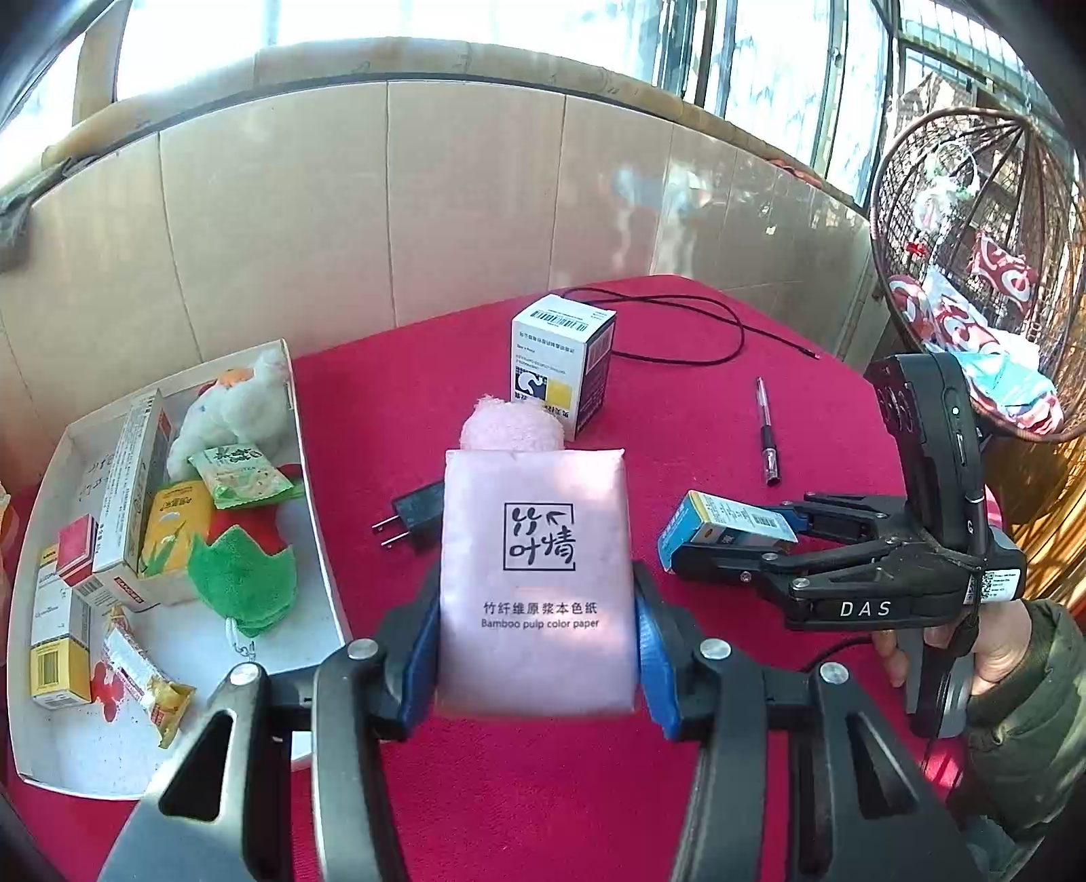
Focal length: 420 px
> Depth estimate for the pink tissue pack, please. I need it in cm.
about 9.7 centimeters
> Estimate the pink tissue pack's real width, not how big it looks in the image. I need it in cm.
about 4.7 centimeters
